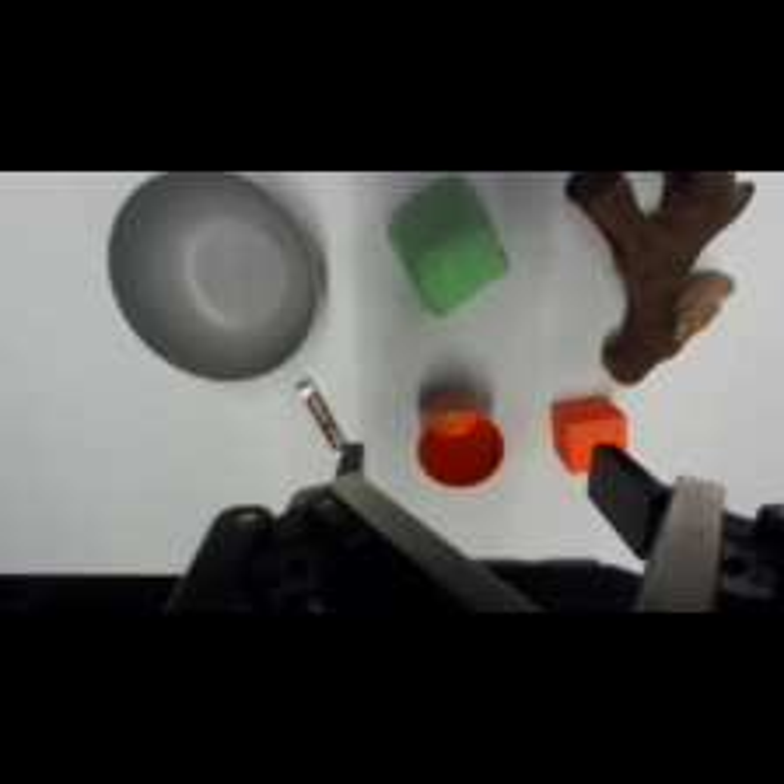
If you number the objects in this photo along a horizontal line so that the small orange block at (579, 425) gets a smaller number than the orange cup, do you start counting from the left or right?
right

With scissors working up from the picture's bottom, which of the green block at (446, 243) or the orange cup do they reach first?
the orange cup

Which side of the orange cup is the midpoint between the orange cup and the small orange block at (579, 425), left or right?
right

